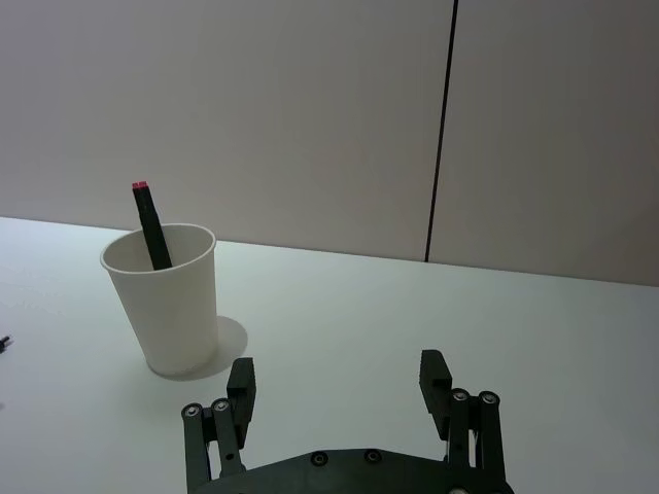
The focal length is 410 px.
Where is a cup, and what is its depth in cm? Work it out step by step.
Location: (166, 298)
Opposite edges: (120, 300), (215, 299)
Apparent size = √((215 - 120)² + (300 - 299)²) = 95 px
Physical size ≈ 7.3 cm
Depth = focal length × physical size / apparent size = 410 × 7.3 / 95 = 31.5 cm
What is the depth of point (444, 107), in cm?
43.5
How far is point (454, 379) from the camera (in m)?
0.355
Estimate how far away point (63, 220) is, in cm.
65.4
